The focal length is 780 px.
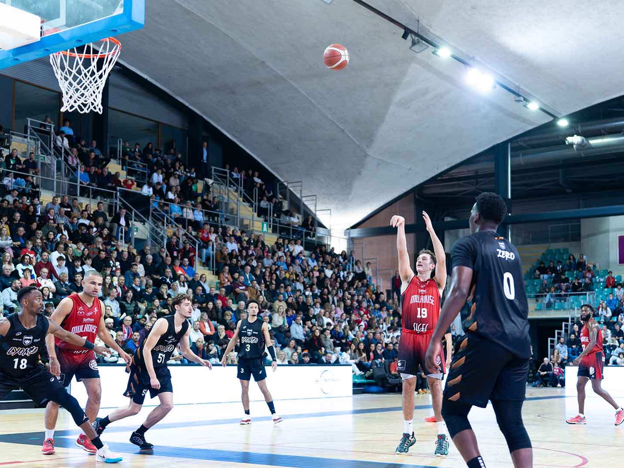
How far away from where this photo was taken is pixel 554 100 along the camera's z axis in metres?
27.6

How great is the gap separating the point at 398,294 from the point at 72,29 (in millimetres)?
25916

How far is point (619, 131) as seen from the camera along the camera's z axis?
29601 mm

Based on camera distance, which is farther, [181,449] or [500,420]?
[181,449]

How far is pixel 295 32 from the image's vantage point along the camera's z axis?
23.1 metres

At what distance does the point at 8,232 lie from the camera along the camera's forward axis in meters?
18.3

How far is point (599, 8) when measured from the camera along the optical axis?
2159cm

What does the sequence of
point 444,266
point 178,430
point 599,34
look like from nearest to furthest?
1. point 444,266
2. point 178,430
3. point 599,34

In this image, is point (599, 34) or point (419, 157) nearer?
point (599, 34)

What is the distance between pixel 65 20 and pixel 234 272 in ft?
53.5

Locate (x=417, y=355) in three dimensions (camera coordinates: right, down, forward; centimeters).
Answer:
(123, 143, 918)

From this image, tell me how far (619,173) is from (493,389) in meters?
32.6

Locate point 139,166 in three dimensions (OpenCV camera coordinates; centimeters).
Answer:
(-595, -233, 2737)

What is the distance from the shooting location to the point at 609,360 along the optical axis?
2730 cm

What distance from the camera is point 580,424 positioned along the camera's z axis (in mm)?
12653

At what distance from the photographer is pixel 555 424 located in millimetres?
12767

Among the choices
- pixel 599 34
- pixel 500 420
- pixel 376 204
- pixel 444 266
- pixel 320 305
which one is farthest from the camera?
pixel 376 204

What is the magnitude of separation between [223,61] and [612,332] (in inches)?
677

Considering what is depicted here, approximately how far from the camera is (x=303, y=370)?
20.5 metres

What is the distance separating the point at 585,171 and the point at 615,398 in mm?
15467

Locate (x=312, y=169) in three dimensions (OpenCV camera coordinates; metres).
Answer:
(0.01, -2.54, 31.03)

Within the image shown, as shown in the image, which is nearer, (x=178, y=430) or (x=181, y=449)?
(x=181, y=449)

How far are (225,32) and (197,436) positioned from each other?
53.3ft
